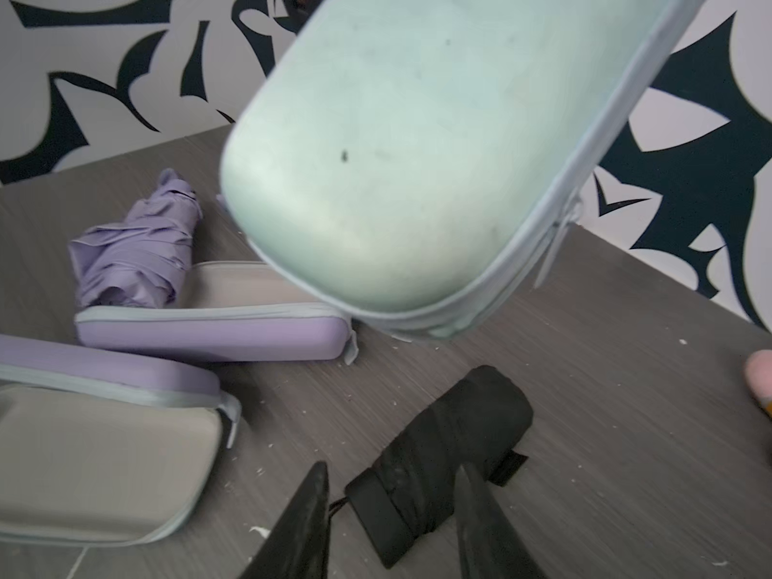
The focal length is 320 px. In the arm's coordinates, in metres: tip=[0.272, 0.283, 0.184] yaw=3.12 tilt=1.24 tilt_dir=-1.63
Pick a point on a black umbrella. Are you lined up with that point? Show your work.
Black umbrella: at (439, 452)
Going straight down, the gripper lands at: (380, 556)
Error right in the picture ≈ 0.039 m
Error up in the picture ≈ 0.055 m
Picture right, in the arm's axes = (cos(yaw), sin(yaw)) = (cos(3.12), sin(3.12)) = (-1.000, 0.022)
Picture up, in the arm's axes = (-sin(yaw), cos(yaw)) = (-0.022, -1.000)
Move = error right · picture right + error up · picture up = 0.039 · (-1.000, 0.022) + 0.055 · (-0.022, -1.000) = (-0.040, -0.054) m
Target = tip + move = (0.272, 0.283) + (-0.040, -0.054) = (0.232, 0.229) m
Distance to move = √((-0.040)² + (-0.054)²) = 0.067 m
Lined up (within 0.02 m)? 0.067 ≥ 0.02, so no
